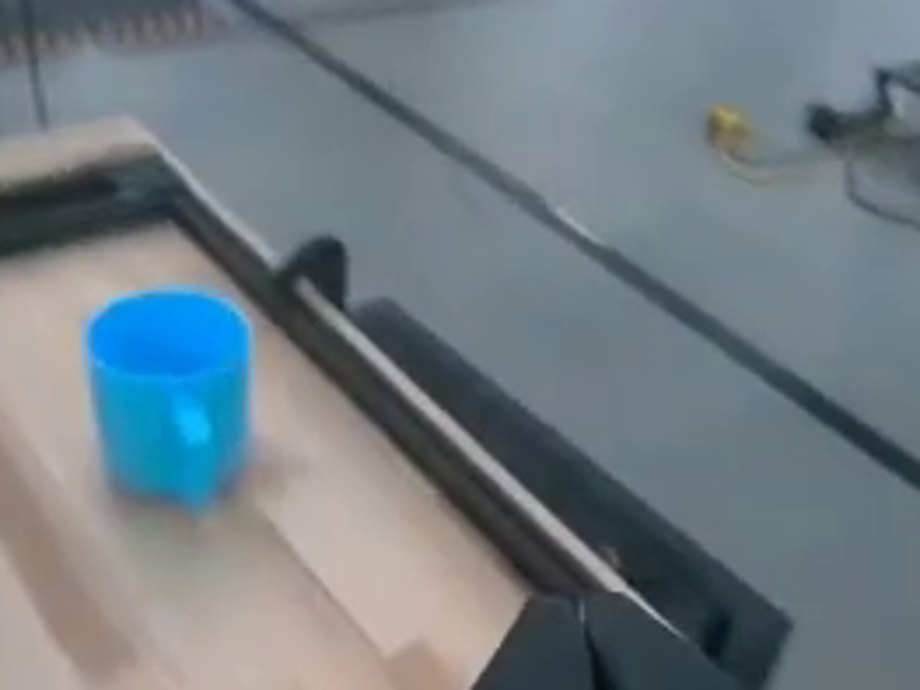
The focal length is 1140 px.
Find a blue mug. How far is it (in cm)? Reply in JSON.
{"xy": [169, 334], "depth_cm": 62.3}
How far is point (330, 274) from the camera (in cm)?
79.2
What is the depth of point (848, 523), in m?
1.952
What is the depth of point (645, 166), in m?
2.921
